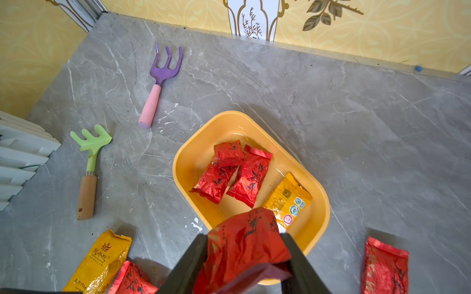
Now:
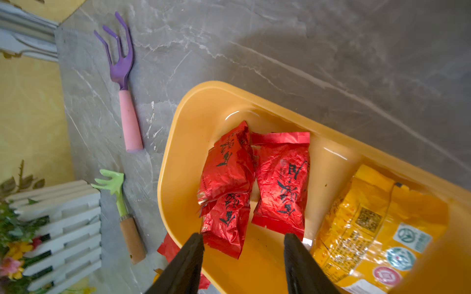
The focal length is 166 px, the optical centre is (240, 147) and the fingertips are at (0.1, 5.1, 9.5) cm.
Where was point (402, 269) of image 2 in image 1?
[294, 215]
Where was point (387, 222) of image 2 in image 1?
[292, 195]
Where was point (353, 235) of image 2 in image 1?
[279, 199]
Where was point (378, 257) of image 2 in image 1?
[286, 209]
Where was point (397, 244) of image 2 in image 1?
[294, 204]
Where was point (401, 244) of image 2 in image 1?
[295, 204]
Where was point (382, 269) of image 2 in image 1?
[287, 216]
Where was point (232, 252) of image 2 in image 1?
[214, 201]
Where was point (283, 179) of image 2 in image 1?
[255, 170]
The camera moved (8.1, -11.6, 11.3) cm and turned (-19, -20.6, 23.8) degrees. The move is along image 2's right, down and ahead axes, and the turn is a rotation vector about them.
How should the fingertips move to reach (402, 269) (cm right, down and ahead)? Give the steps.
In image 1: (294, 215)
Lens distortion: small
Without the rotation = (294, 215) rotated by (19, 20.6, -23.8) degrees = (382, 121)
Parallax in y = 121 - 269 = -148 px
Pixels from centre = 121 - 147 = -26 px
Depth = (focal length * move down - pixels from centre * move ahead) / parallax = (166 * (-11.6) - (-26) * 11.3) / (-148) = (-1925.6 - (-293.8)) / (-148) = -1631.8 / (-148) = 11.0 cm
Right of the camera: about 10.8 cm
Down from the camera: about 7.6 cm
Offset = (right, down, depth) - fingertips = (10.8, 7.6, 11.0) - (0.1, 5.1, 9.5) = (10.7, 2.5, 1.5) cm
Would the fingertips close on that exact spot? no
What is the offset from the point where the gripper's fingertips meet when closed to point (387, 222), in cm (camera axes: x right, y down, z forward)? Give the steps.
In image 1: (292, 195)
Lens distortion: small
Without the rotation = (292, 195) rotated by (19, 20.6, -23.8) degrees = (373, 100)
Parallax in y = 100 - 222 = -122 px
Pixels from centre = 100 - 147 = -47 px
Depth = (focal length * move down - pixels from centre * move ahead) / parallax = (166 * (-11.6) - (-47) * 11.3) / (-122) = (-1925.6 - (-531.1)) / (-122) = -1394.5 / (-122) = 11.4 cm
Right of the camera: about 10.1 cm
Down from the camera: about 4.8 cm
Offset = (right, down, depth) - fingertips = (10.1, 4.8, 11.4) - (0.1, 5.1, 9.5) = (10.0, -0.3, 1.9) cm
Would the fingertips close on that exact spot? no
